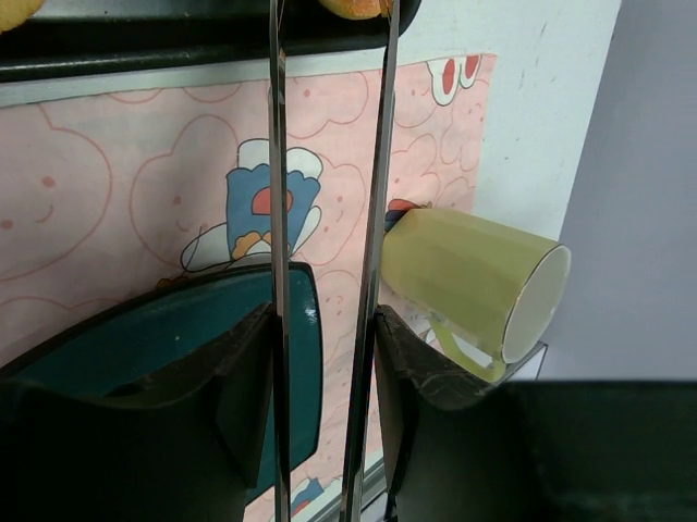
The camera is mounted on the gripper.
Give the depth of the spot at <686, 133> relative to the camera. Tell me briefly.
Roughly 19.3 in.

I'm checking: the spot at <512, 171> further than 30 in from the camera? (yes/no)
No

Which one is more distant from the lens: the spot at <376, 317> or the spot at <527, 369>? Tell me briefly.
My answer is the spot at <527, 369>.

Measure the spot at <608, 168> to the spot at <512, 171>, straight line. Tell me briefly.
That's roughly 8.6 in.

